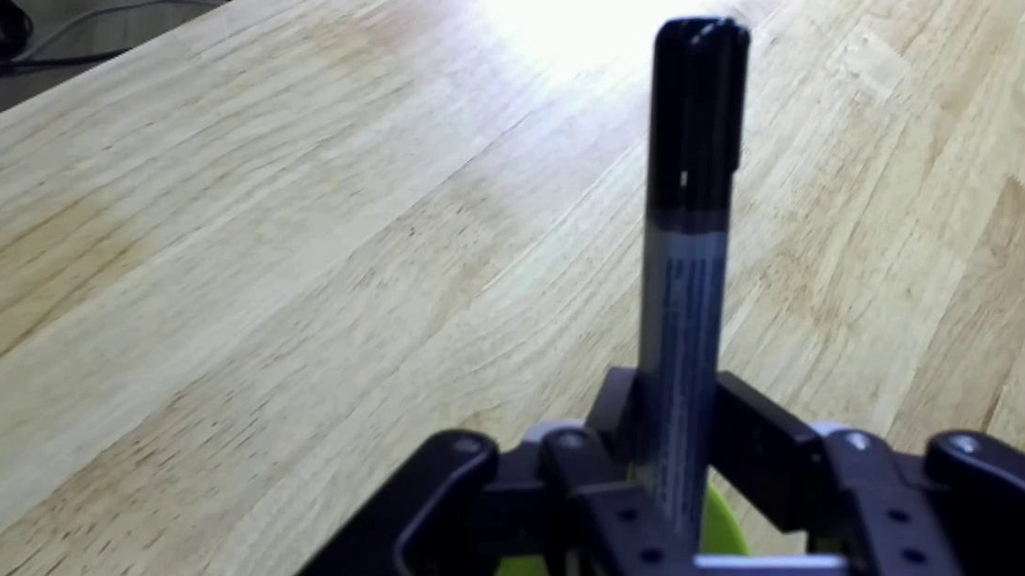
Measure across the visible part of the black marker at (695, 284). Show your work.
Real size ~ 1.8 cm
Opposite edges: (642, 280), (725, 287)
Apparent size = sqrt((725 - 642)**2 + (287 - 280)**2) = 83 px
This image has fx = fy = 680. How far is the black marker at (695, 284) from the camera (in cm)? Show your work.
Depth = focal length * real size / apparent size = 680 * 1.8 / 83 = 14.7 cm
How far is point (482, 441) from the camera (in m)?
0.122
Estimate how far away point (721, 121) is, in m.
0.134
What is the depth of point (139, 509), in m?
0.238
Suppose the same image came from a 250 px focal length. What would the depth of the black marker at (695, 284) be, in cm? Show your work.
Depth = focal length * real size / apparent size = 250 * 1.8 / 83 = 5.4 cm
